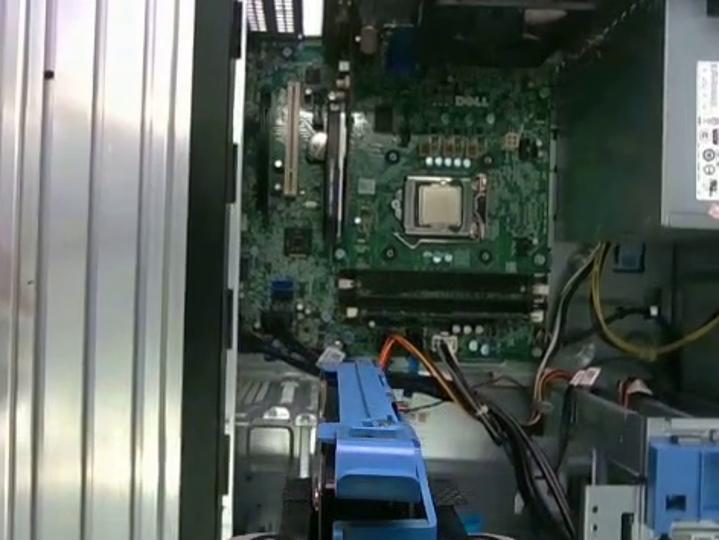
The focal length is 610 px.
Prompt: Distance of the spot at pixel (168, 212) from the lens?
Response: 48.2 cm

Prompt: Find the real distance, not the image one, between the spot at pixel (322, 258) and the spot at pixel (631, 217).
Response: 21.7 cm

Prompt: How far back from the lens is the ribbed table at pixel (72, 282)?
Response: 47.4 cm

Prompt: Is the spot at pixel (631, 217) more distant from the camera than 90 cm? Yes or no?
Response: no

